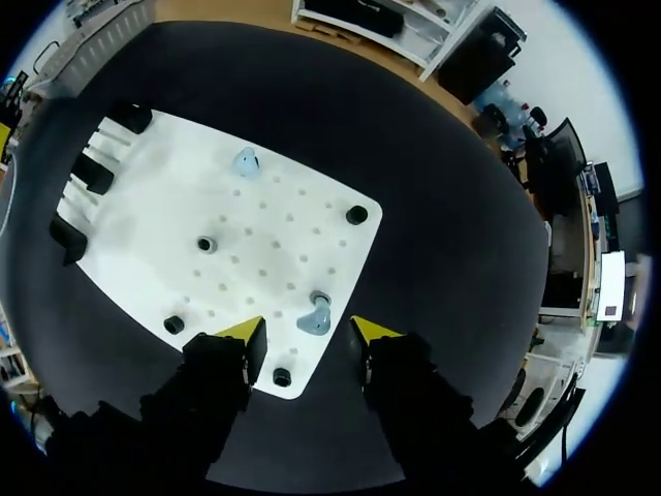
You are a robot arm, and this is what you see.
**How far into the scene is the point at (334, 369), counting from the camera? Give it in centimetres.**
14.1cm

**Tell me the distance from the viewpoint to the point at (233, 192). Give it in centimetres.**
14.0cm

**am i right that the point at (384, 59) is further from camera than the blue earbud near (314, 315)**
Yes

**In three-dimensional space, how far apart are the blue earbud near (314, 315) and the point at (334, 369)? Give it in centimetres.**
6.5cm

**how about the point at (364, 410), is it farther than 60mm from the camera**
Yes

